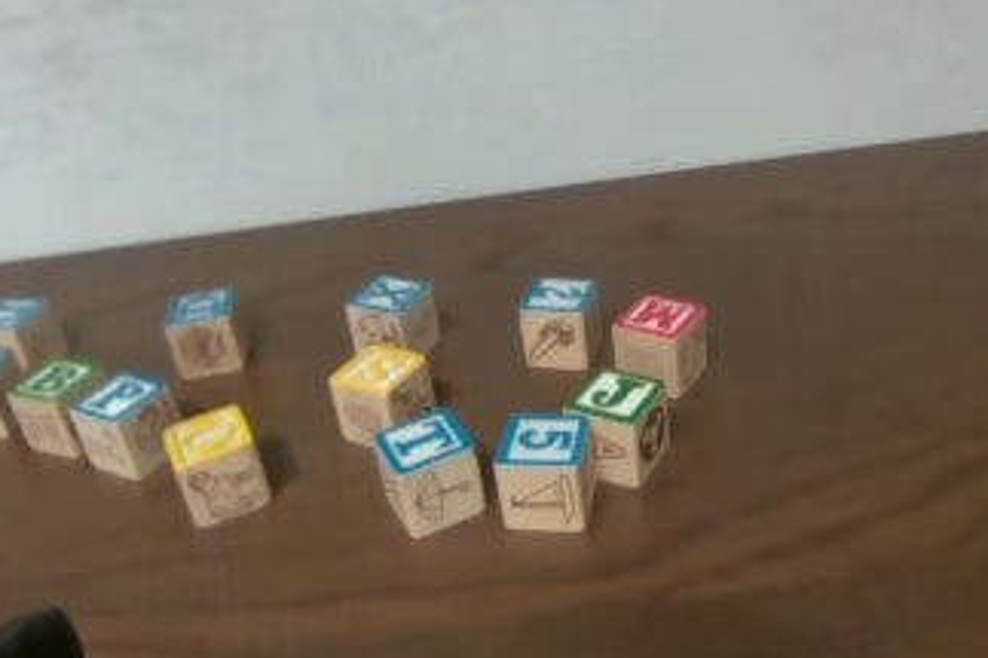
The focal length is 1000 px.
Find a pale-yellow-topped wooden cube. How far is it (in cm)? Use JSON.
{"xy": [209, 442], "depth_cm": 37.1}
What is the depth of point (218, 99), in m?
0.582
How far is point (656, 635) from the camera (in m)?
0.311
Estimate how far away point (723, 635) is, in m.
0.309
